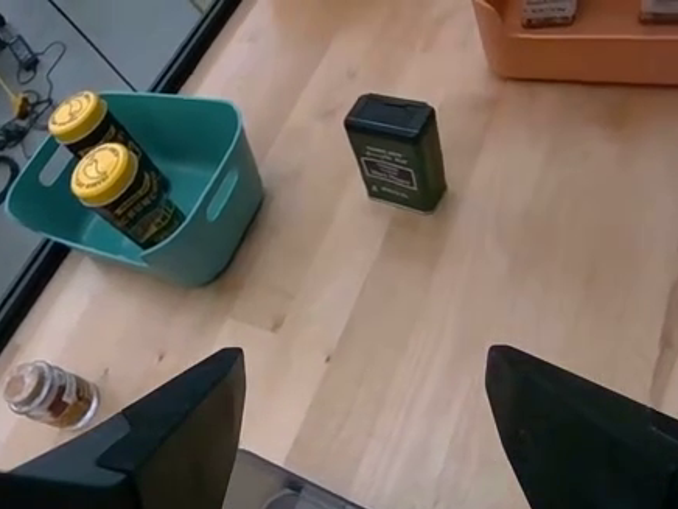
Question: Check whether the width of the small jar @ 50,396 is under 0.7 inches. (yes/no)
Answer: no

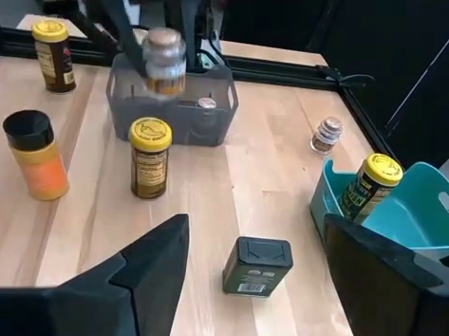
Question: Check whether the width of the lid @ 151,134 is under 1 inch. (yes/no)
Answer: no

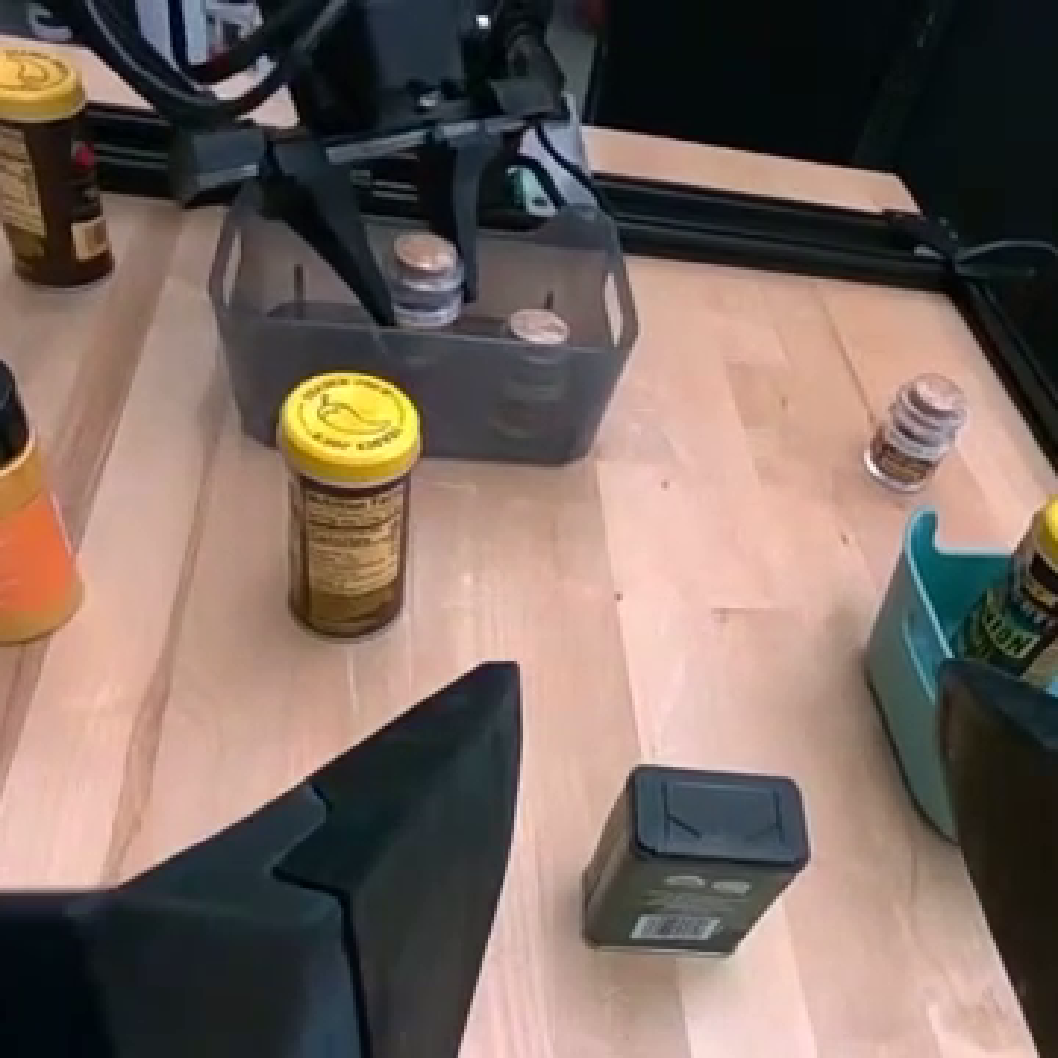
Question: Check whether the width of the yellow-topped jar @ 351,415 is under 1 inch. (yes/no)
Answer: no

